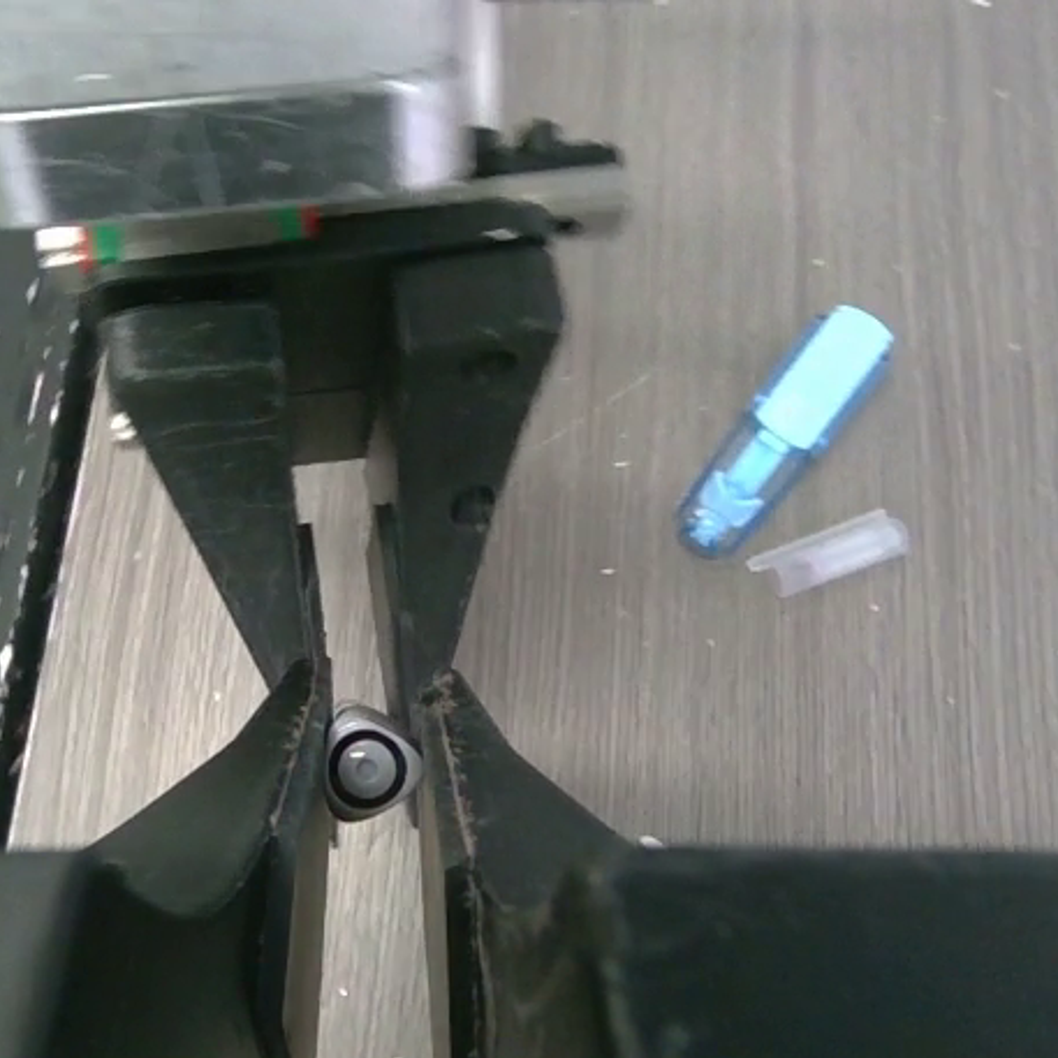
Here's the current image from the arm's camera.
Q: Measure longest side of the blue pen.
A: 9.0 cm
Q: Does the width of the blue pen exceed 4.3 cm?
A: no
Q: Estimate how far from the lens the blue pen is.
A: 29.6 cm
